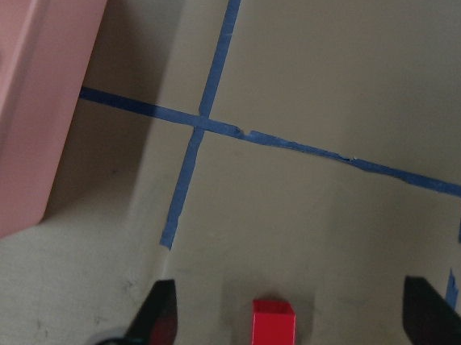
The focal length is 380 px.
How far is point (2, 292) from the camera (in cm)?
28.8
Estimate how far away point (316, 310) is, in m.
0.302
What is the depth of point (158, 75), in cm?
31.2
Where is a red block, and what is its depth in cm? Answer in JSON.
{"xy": [273, 316], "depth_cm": 26.9}
